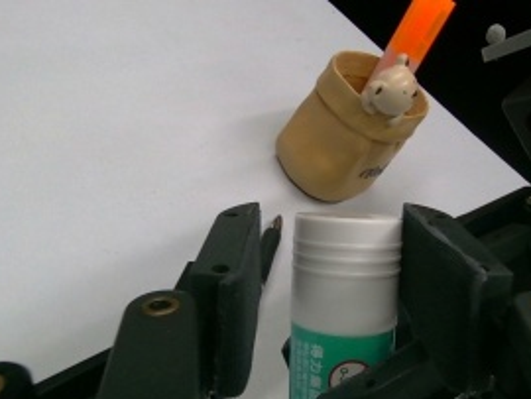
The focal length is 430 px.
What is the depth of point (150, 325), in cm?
6.2
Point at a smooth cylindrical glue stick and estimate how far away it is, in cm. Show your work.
Position in the image: (345, 254)
Endpoints: (291, 340), (391, 345)
Size in pixels = √((391 - 291)² + (345 - 340)²) = 100 px
Actual size ≈ 2.1 cm
Depth = focal length × actual size / size in pixels = 430 × 2.1 / 100 = 9.0 cm
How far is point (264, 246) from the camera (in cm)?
23.9
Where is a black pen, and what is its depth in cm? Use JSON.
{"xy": [270, 240], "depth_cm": 24.2}
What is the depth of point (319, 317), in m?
0.084
